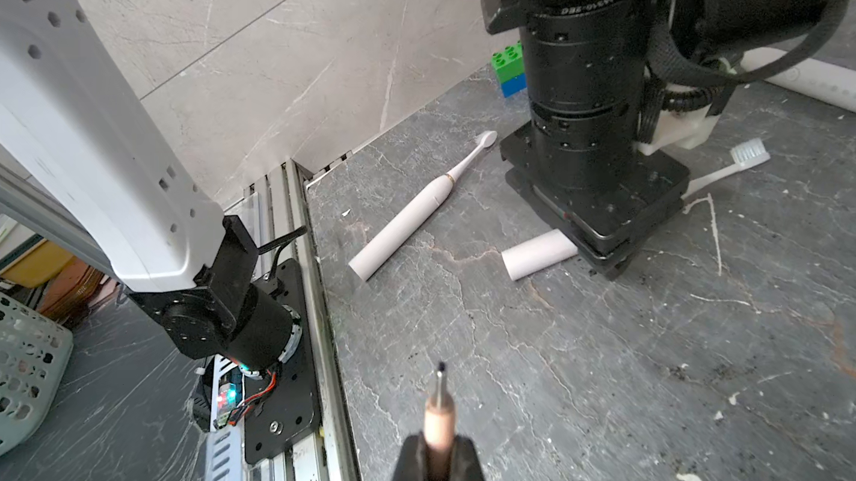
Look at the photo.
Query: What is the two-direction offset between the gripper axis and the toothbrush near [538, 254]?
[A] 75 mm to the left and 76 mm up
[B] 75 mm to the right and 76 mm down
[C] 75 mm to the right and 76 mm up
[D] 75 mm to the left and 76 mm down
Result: B
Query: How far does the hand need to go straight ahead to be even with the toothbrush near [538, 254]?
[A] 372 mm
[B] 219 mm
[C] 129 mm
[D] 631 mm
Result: B
